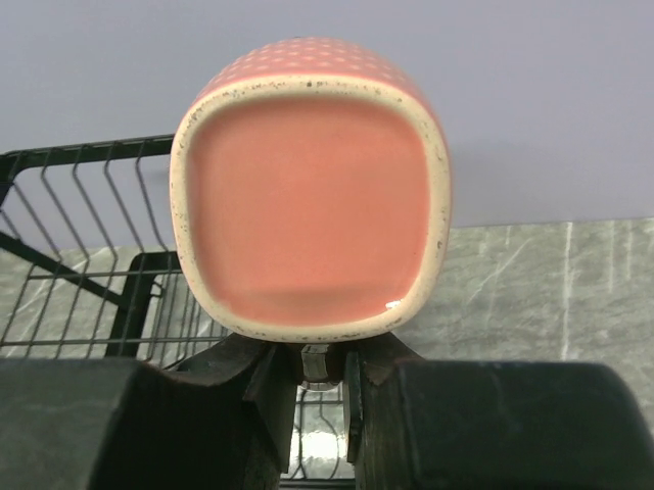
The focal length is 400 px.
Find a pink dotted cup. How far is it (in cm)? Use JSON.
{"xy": [307, 204], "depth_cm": 7.8}
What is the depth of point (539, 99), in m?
0.31
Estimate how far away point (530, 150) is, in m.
0.36
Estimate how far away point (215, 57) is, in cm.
29.1
